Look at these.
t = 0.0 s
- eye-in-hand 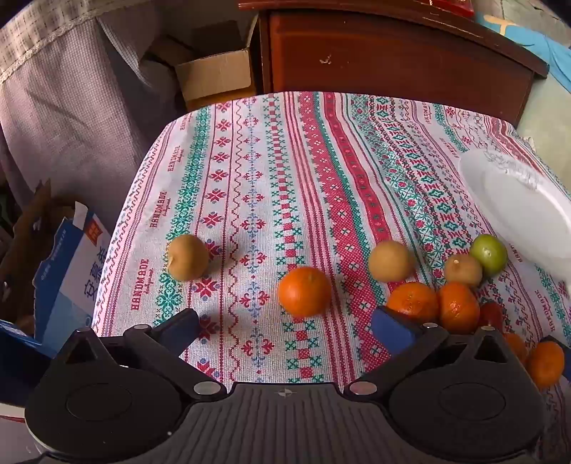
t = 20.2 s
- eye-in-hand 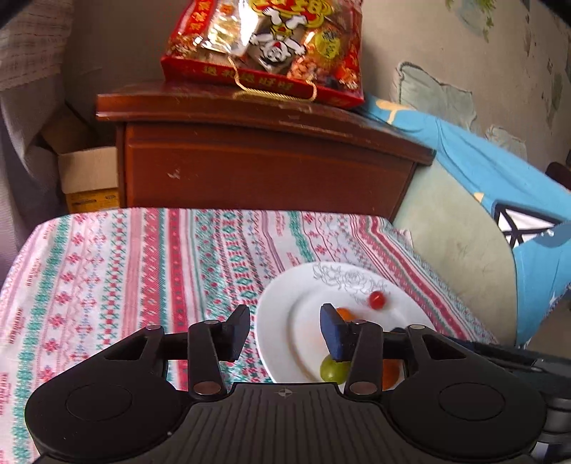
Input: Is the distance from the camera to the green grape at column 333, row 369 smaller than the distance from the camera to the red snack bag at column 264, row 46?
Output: yes
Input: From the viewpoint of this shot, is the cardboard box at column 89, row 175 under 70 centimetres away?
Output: yes
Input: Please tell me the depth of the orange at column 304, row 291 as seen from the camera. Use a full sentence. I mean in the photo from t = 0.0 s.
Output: The camera is separated from the orange at column 304, row 291 by 14.2 centimetres.
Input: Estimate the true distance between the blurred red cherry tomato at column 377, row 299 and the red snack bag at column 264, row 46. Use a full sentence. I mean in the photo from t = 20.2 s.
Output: From the blurred red cherry tomato at column 377, row 299 to the red snack bag at column 264, row 46 it is 44.9 centimetres.
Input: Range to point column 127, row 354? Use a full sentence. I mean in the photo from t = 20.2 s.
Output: The camera sees point column 127, row 354 at a depth of 7.4 centimetres.
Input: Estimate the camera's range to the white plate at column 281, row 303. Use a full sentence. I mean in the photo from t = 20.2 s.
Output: The distance between the lens and the white plate at column 281, row 303 is 25.5 centimetres.
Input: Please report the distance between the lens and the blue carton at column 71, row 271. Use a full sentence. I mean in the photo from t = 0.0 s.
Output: The blue carton at column 71, row 271 lies at roughly 29.6 centimetres from the camera.
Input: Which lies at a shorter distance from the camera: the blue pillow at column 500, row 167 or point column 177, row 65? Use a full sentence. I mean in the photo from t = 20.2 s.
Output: The nearer to the camera, of the blue pillow at column 500, row 167 and point column 177, row 65, is the blue pillow at column 500, row 167.
